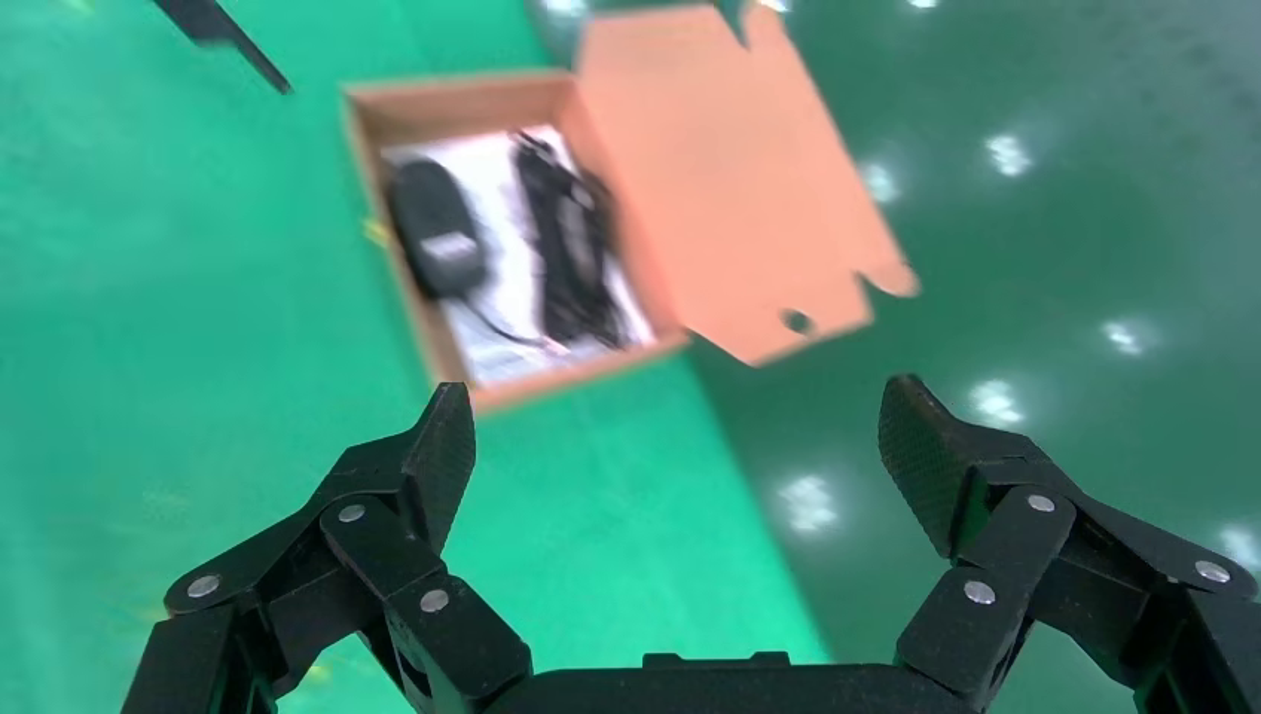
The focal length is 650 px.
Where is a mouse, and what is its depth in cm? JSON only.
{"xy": [443, 249], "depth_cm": 45.7}
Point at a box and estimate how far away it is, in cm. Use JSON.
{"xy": [684, 110], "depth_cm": 52.9}
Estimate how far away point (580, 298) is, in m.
0.504
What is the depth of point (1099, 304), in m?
0.680
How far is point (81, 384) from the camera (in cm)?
37.0
